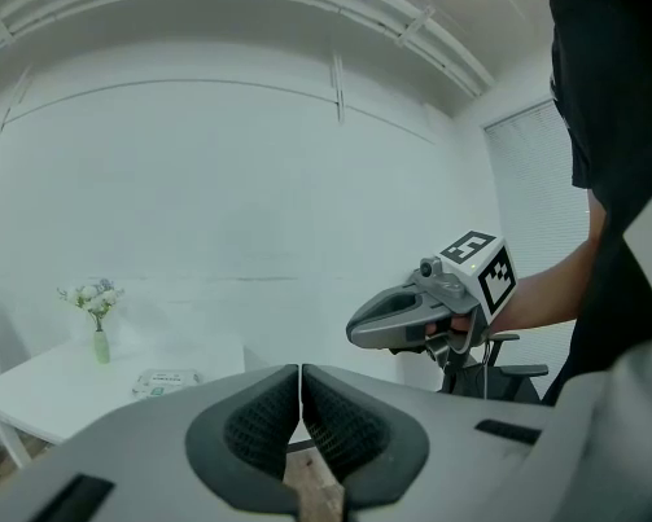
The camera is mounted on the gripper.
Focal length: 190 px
[request] The spot at <402, 172> — depth? Roughly is fine.
[reply] 1359 mm
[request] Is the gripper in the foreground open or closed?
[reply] Closed, or very nearly
[request] Report the point-to-point distance between the spot at <402, 172> and the pack seen at <167, 382>. Roughly is fine.
[reply] 1723 mm
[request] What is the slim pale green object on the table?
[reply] A vase
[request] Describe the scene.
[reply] A white room holds a white table with a vase of flowers and a white pack on it. On the right, a person in dark clothes holds a grey gripper device with a black-and-white marker cube, with a dark chair behind. Another gripper's dark jaws are in the foreground.
[request] What distance is the pack seen at <167, 382> from the camera at? Roughly is fine.
[reply] 403 mm
